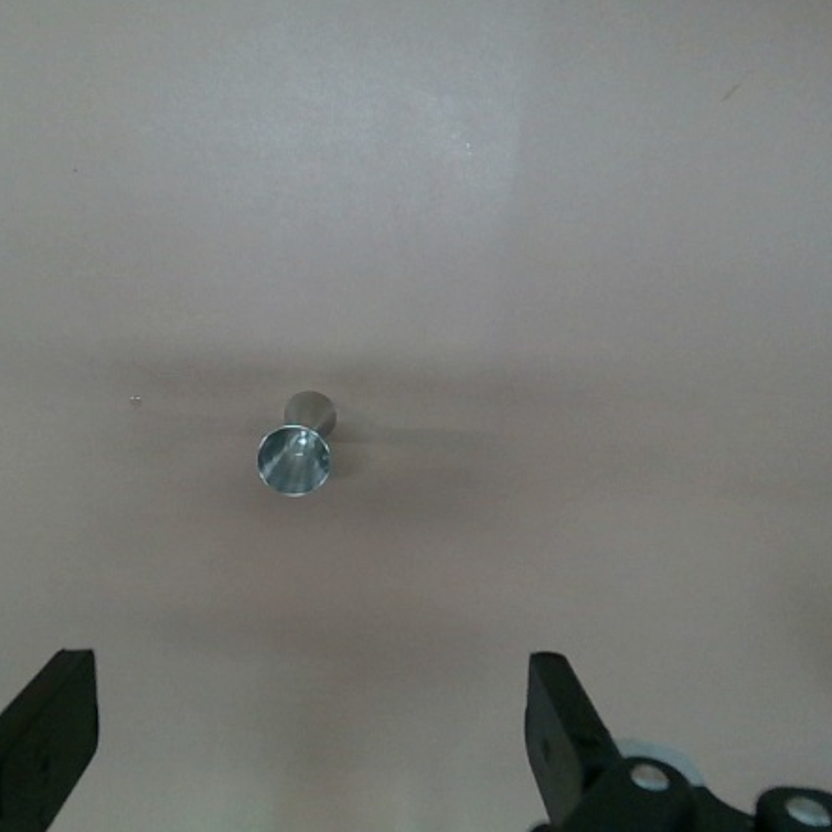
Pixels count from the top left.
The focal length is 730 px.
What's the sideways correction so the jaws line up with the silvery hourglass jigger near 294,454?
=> left: 0.03 metres
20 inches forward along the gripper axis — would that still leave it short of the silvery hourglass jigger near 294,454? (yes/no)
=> no
